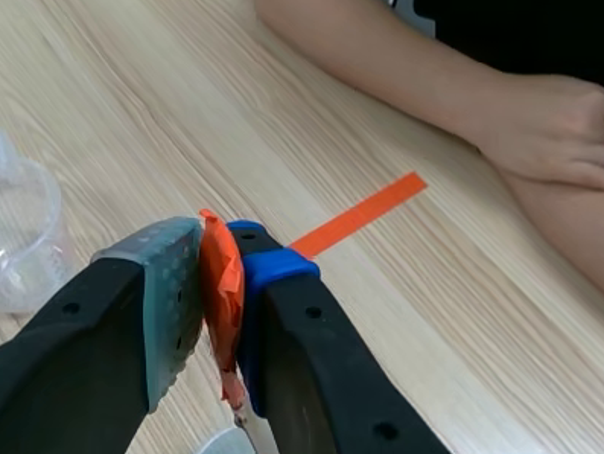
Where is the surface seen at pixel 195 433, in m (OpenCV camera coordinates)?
(-0.073, 0.141, 0.402)

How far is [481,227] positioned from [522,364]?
0.118 metres

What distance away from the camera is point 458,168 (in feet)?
1.761

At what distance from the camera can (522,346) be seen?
0.453 metres

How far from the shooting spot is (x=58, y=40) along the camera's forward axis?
59.7cm

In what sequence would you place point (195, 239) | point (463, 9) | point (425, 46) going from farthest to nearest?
point (463, 9) > point (425, 46) > point (195, 239)

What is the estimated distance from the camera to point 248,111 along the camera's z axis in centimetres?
56.0

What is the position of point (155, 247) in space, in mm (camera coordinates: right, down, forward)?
(-27, 4, 107)

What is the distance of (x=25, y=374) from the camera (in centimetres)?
7.0

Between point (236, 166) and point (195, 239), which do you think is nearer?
point (195, 239)

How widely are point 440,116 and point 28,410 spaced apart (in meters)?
0.477

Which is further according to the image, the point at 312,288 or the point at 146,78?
the point at 146,78

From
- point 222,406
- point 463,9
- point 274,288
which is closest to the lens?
point 274,288

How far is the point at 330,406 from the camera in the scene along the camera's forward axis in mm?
70

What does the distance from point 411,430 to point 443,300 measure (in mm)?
413

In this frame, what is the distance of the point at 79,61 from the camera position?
1.913 ft

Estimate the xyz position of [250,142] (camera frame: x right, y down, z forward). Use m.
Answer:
(-0.047, -0.077, 0.540)

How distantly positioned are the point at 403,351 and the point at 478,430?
0.073 meters

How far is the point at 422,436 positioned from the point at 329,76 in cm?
55.0

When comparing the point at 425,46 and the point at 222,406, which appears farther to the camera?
the point at 425,46

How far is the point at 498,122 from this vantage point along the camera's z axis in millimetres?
479

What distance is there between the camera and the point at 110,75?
0.575m
